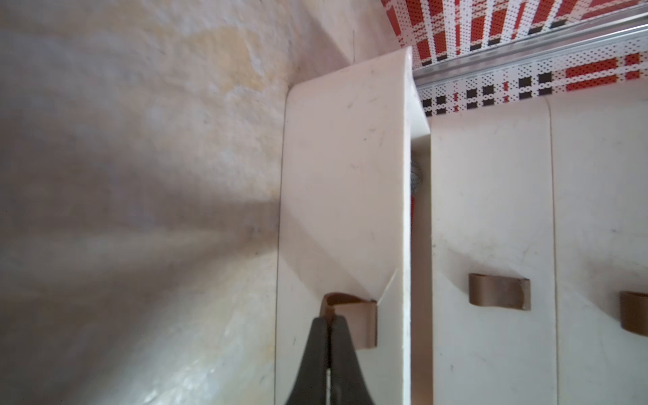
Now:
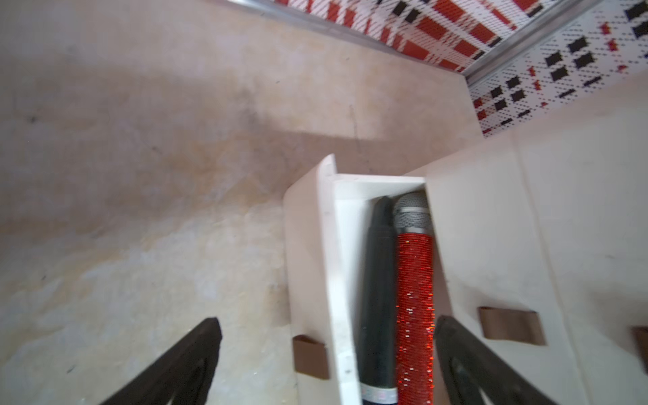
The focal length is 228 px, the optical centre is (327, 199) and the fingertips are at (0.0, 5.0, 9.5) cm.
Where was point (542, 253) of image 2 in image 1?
[552, 222]
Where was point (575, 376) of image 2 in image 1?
[551, 336]
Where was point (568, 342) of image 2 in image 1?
[553, 306]
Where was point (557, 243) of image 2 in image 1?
[567, 215]
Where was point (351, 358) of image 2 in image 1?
[409, 317]
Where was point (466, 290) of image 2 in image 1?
[454, 256]
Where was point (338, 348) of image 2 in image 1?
[404, 303]
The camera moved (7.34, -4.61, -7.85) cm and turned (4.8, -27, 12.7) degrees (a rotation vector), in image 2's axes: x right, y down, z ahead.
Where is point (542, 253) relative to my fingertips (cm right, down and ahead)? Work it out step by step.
In image 1: (552, 222)
Lens distortion: small
Corrected for the turn = (552, 222) rotated by (-4.8, 27, -12.7) degrees = (1018, 147)
Shift in x = 1018 - 542 = 476 px
Pixels from centre = 1018 - 327 = 691 px
Depth = (focal length * move right - pixels from centre * move ahead) / shift = (228 * 7.34 - 691 * (-7.85)) / 476 = (1673.52 - (-5424.35)) / 476 = 7097.87 / 476 = 14.9 cm
Right of the camera ~ 14.1 cm
Down from the camera ~ 3.3 cm
Offset = (right, down, depth) - fingertips = (14.1, 3.3, 14.9) - (0.0, 5.0, 9.5) = (14.1, -1.7, 5.4) cm
If I closed now, would that point be between the fingertips? no
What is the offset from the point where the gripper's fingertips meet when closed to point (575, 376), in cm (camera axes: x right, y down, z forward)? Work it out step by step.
In image 1: (551, 336)
Lens distortion: small
Corrected for the turn = (551, 336) rotated by (-4.8, 27, -12.7) degrees = (1191, 433)
Shift in x = 1191 - 575 = 616 px
Pixels from centre = 1191 - 327 = 864 px
Depth = (focal length * move right - pixels from centre * move ahead) / shift = (228 * 7.34 - 864 * (-7.85)) / 616 = (1673.52 - (-6782.4)) / 616 = 8455.92 / 616 = 13.7 cm
Right of the camera ~ 14.9 cm
Down from the camera ~ 10.0 cm
Offset = (right, down, depth) - fingertips = (14.9, 10.0, 13.7) - (0.0, 5.0, 9.5) = (14.9, 5.0, 4.2) cm
If I closed now, would that point be between the fingertips? no
